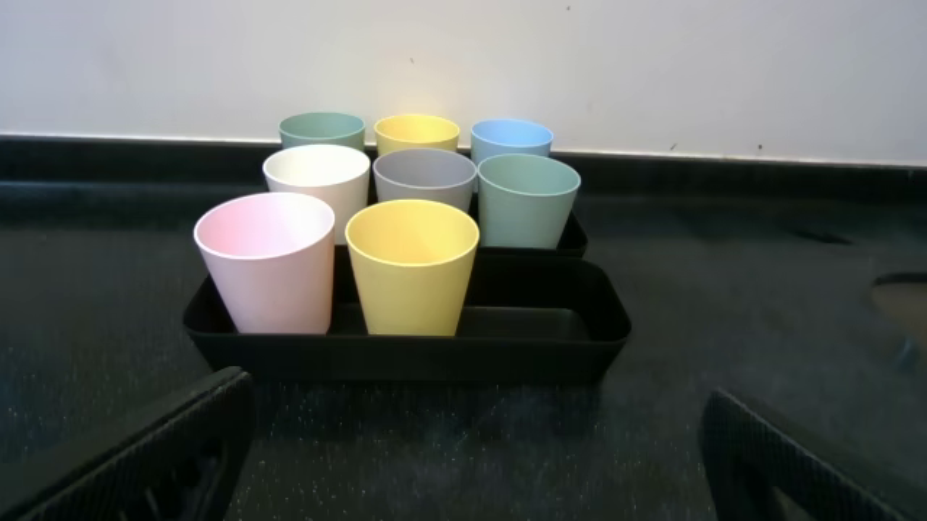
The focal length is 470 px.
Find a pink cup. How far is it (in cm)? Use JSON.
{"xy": [262, 236], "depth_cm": 29.6}
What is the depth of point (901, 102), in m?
0.499
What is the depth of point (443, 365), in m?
0.278
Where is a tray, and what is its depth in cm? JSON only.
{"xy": [545, 323], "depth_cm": 33.9}
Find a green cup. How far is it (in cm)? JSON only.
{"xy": [523, 171], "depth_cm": 37.8}
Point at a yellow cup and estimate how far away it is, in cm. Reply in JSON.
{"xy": [413, 238], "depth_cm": 29.4}
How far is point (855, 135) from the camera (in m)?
0.515
